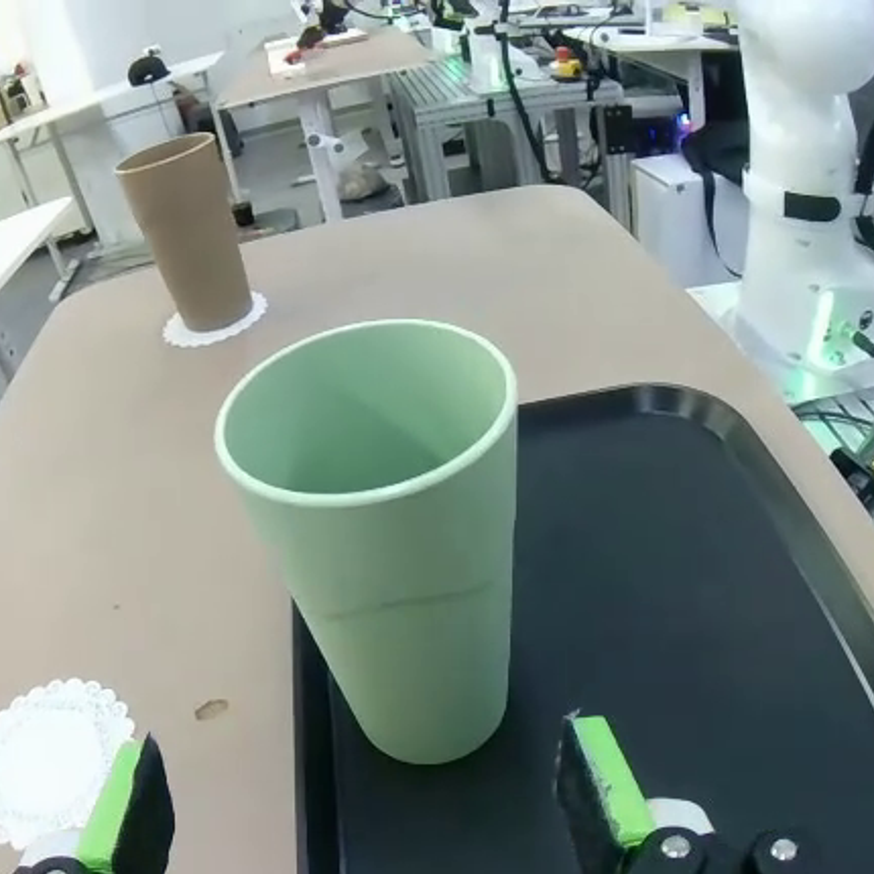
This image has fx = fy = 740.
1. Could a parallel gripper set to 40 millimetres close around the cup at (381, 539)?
No.
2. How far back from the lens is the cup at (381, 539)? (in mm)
Approx. 184 millimetres.
